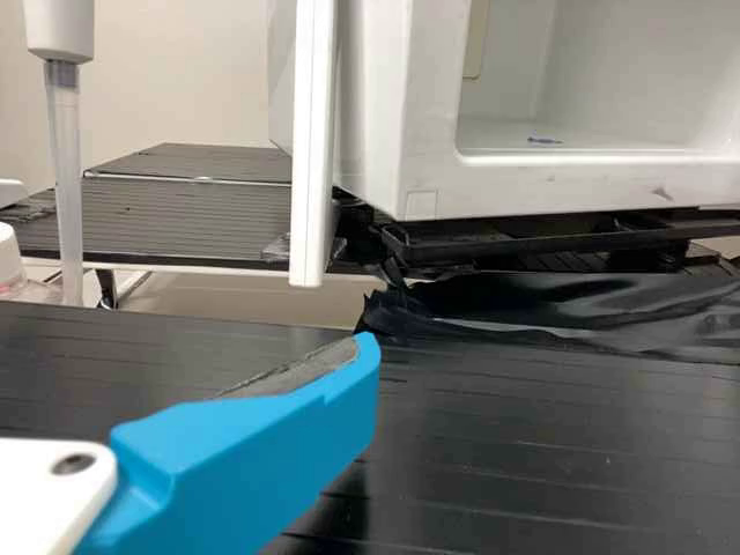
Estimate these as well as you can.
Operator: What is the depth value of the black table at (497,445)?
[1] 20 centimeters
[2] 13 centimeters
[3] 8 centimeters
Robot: 1
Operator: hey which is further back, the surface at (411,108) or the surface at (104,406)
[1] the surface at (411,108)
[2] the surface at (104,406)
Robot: 1
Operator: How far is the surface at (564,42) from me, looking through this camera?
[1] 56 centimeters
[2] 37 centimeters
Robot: 1
